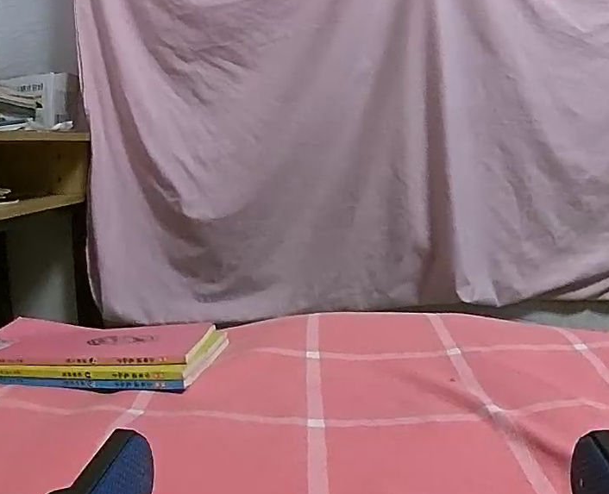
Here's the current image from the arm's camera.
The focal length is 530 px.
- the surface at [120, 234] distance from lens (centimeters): 114.1
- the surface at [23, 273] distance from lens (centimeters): 125.3
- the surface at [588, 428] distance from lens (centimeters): 26.1
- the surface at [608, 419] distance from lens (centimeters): 26.8
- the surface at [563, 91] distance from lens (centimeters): 107.8
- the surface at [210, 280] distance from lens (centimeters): 119.0
